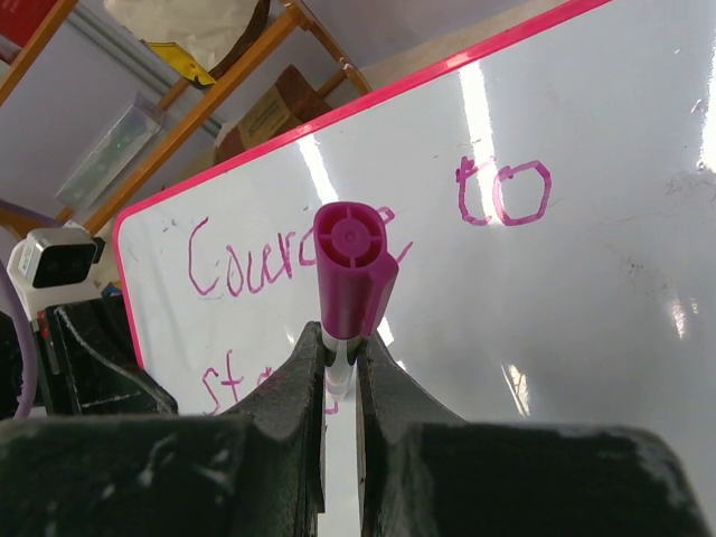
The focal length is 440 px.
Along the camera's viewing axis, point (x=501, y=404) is 17.6 centimetres out.
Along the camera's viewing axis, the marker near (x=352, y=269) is 7.1 centimetres out.
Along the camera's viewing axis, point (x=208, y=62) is 42.6 centimetres out.
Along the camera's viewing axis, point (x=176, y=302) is 28.8 centimetres out.
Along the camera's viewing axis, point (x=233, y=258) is 25.1 centimetres out.
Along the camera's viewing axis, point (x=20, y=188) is 64.7 centimetres out.
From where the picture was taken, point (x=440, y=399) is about 19.0 centimetres away.
